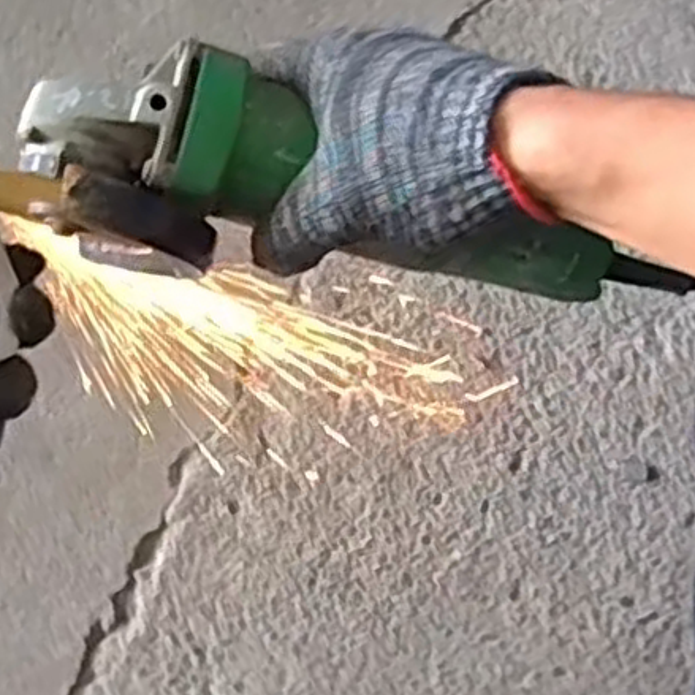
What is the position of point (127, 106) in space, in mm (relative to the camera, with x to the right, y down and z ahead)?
(-85, -93, 391)

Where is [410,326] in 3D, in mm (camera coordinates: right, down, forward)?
(46, -16, 767)

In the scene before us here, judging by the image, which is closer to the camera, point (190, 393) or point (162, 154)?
point (162, 154)

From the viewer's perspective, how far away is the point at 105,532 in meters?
0.75

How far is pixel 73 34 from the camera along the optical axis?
0.78 meters

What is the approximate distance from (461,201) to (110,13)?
511mm

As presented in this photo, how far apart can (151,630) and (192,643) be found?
0.03m

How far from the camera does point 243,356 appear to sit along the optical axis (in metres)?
0.75

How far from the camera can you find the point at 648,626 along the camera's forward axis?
0.75m

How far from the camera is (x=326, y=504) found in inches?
29.62

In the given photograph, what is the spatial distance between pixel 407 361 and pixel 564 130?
41.4 centimetres

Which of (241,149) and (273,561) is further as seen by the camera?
(273,561)

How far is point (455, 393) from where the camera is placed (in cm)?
76.3

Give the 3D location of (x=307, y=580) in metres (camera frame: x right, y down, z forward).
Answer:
(-0.029, 0.163, 0.748)

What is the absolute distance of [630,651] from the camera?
29.52 inches

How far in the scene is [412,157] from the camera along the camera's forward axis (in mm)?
377

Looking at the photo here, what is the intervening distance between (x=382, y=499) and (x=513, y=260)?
34.5cm

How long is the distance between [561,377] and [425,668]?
0.23 m

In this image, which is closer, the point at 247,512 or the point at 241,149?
the point at 241,149

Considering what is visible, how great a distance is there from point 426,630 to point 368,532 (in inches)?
3.04

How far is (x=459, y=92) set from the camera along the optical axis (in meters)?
0.38
